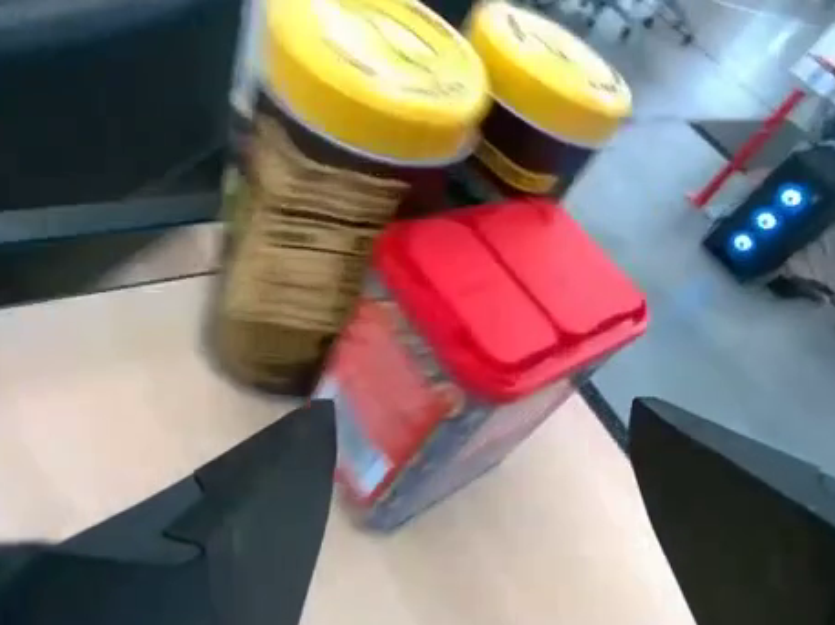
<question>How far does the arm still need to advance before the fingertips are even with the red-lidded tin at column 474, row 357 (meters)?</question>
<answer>0.012 meters.</answer>
